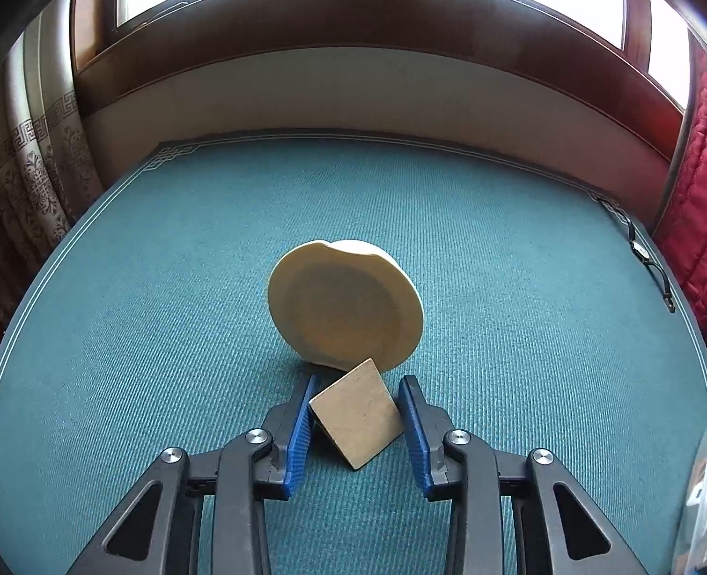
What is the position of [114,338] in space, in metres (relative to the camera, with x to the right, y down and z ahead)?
(-0.155, 0.030, 0.138)

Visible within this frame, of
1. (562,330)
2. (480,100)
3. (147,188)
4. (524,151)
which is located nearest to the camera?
(562,330)

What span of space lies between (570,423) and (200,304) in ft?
0.734

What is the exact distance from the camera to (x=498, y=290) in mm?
170

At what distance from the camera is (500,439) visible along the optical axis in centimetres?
10.9

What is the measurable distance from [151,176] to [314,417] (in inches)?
14.18

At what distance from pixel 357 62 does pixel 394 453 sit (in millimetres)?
390

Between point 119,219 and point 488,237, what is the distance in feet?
1.169

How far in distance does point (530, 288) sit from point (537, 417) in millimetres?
91

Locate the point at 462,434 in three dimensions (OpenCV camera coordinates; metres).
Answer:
(0.033, 0.044, 0.075)

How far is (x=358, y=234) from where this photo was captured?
0.657 feet

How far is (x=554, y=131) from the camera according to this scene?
0.289 meters

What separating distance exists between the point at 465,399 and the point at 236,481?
0.108m

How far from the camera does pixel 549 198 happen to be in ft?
0.869

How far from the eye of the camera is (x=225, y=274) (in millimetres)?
174

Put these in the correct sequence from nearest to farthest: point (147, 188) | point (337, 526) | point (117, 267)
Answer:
1. point (337, 526)
2. point (117, 267)
3. point (147, 188)

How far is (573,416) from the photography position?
0.369 ft

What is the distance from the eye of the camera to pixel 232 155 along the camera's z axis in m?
0.302

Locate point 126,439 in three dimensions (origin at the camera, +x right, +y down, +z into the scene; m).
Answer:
(-0.119, 0.076, 0.099)

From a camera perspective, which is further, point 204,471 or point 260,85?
point 260,85

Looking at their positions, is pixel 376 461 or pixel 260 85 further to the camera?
pixel 260 85

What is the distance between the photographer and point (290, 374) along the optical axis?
132 millimetres

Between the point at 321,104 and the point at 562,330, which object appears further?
the point at 321,104
